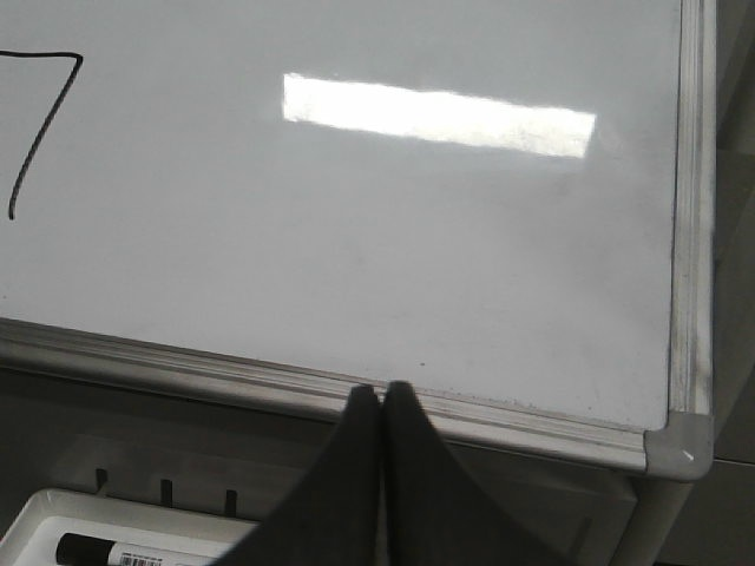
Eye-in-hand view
Which has the larger depth value, the matt grey corner cap at (677,448) or the black marker at (77,548)?

the black marker

For a two-finger grasp, how wide is the matt grey corner cap at (677,448)? A rough figure will do.

roughly 3 centimeters

